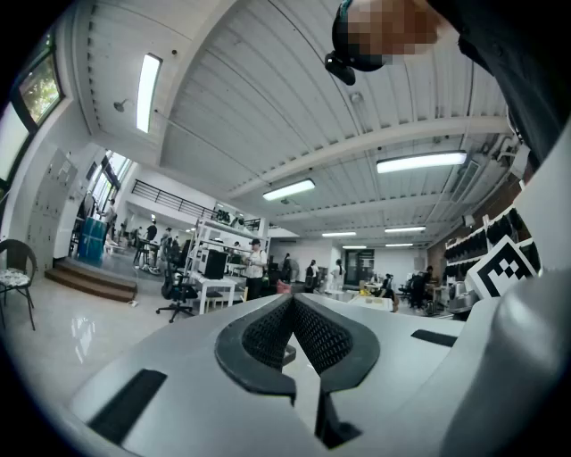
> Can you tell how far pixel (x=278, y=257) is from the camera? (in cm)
Depth: 662.7cm.
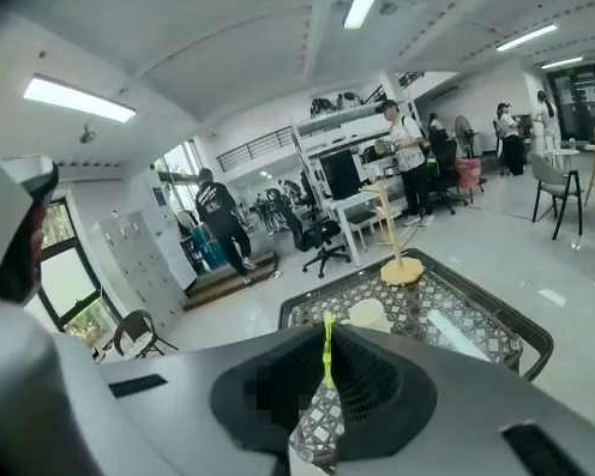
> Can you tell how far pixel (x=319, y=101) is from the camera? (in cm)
Depth: 236.9cm.
